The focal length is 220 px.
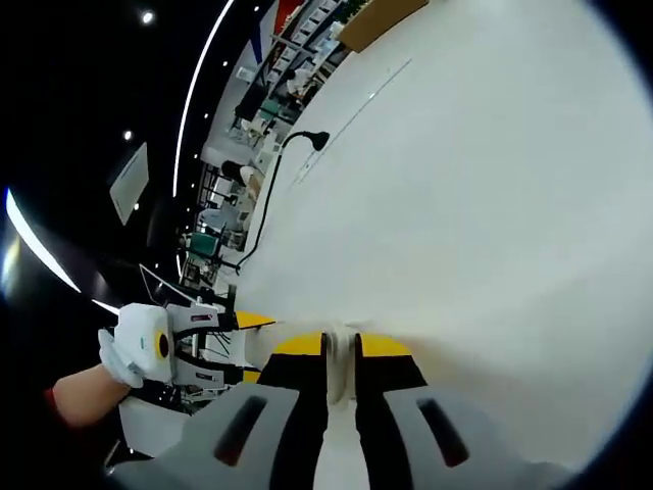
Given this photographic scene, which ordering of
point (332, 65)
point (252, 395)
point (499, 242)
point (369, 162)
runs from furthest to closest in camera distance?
point (332, 65) > point (369, 162) > point (499, 242) > point (252, 395)

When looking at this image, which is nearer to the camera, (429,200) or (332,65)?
(429,200)

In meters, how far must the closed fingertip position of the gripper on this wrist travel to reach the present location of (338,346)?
0.018

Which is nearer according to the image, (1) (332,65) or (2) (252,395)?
(2) (252,395)

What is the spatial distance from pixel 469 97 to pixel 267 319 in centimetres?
30.3

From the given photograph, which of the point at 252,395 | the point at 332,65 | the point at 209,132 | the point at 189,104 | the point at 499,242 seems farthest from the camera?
the point at 209,132

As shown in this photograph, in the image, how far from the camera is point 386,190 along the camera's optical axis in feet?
0.568

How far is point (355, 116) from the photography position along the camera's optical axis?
28.8 centimetres

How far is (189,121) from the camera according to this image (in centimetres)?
377.4

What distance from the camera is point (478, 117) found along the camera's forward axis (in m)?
0.109

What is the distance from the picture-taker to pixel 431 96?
6.19 inches

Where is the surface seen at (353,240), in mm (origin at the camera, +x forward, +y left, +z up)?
(189, -14, -1)

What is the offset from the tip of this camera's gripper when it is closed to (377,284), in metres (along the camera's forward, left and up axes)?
(0.019, -0.016, 0.024)

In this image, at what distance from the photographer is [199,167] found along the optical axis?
196.96 inches

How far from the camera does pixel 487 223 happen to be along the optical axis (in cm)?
9.2

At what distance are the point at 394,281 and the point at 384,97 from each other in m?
0.236

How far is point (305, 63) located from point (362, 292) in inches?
218.92

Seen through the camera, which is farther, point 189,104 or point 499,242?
point 189,104

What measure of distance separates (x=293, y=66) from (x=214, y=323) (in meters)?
5.704

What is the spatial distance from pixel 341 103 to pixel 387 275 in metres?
0.388

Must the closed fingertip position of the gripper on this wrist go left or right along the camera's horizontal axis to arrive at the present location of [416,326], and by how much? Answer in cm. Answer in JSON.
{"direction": "right", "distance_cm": 3.3}

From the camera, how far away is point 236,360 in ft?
1.426

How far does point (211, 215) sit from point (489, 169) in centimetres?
336.1

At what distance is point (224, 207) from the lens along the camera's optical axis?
2.936 metres

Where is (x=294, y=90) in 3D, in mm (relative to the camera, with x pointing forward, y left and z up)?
(3586, 882, 3038)

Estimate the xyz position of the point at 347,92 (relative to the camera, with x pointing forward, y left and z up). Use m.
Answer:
(0.382, -0.021, 0.312)

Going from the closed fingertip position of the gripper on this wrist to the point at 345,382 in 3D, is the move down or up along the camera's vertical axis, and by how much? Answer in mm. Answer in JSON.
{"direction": "down", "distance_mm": 35}
